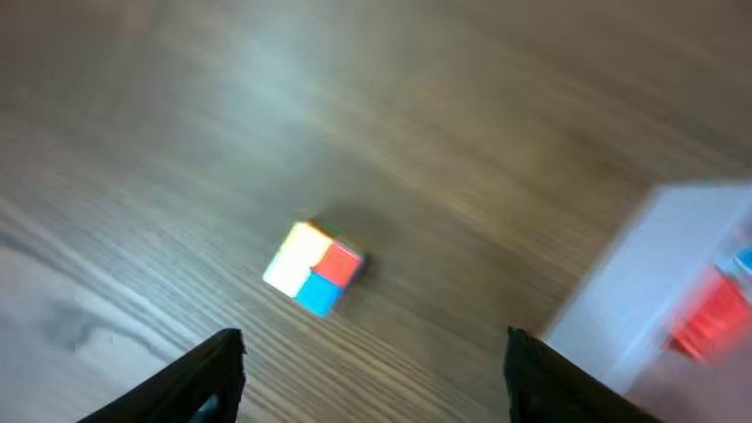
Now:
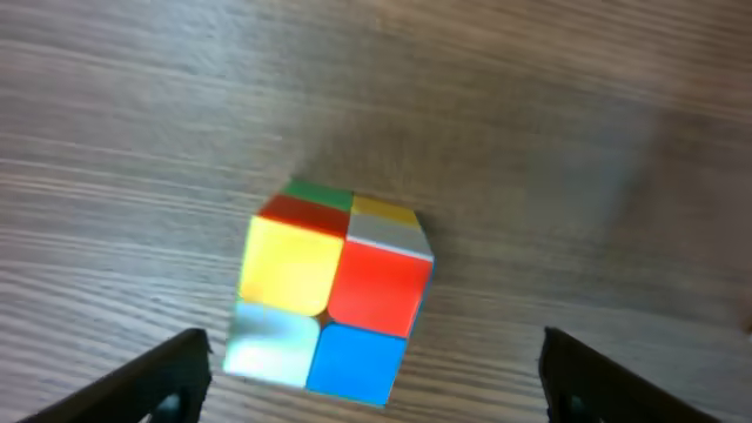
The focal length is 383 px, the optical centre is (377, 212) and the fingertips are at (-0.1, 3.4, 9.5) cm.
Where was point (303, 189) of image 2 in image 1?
[320, 222]
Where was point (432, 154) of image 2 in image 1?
[384, 230]
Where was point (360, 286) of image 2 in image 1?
[330, 260]
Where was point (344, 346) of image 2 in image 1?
[316, 284]
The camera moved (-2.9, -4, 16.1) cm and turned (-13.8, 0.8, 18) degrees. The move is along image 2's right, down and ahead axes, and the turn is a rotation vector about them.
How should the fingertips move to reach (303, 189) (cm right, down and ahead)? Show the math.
Same point in image 1: (320, 222)
Lens distortion: small
With the camera's turn undone = (320, 222) rotated by (13.8, -0.8, -18) degrees = (305, 149)
Shift in y = 149 - 189 = -40 px
Pixels from centre = 149 - 212 = -63 px
Depth = (focal length * move down - pixels from centre * move ahead) / shift = (383 * (-4) - (-63) * 16.1) / (-40) = (-1532 - (-1014.3)) / (-40) = -517.7 / (-40) = 12.9 cm
Right of the camera = (x - centre x) * depth / focal length = (303 - 377) * 12.9 / 383 = -2.5 cm
Down from the camera = (y - centre y) * depth / focal length = (189 - 212) * 12.9 / 383 = -0.8 cm
From the fingertips = (right, down, depth) - fingertips = (-2.5, -0.8, 12.9) - (-0.1, 3.4, 9.5) = (-2.4, -4.2, 3.4) cm
Between the fingers? no
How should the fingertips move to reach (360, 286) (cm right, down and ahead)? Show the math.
Same point in image 1: (330, 260)
Lens distortion: small
With the camera's turn undone = (330, 260) rotated by (13.8, -0.8, -18) degrees = (328, 182)
Shift in y = 182 - 286 = -104 px
Pixels from centre = 182 - 212 = -30 px
Depth = (focal length * move down - pixels from centre * move ahead) / shift = (383 * (-4) - (-30) * 16.1) / (-104) = (-1532 - (-483)) / (-104) = -1049 / (-104) = 10.1 cm
Right of the camera = (x - centre x) * depth / focal length = (360 - 377) * 10.1 / 383 = -0.4 cm
Down from the camera = (y - centre y) * depth / focal length = (286 - 212) * 10.1 / 383 = 2.0 cm
From the fingertips = (right, down, depth) - fingertips = (-0.4, 2.0, 10.1) - (-0.1, 3.4, 9.5) = (-0.3, -1.4, 0.6) cm
Between the fingers? maybe
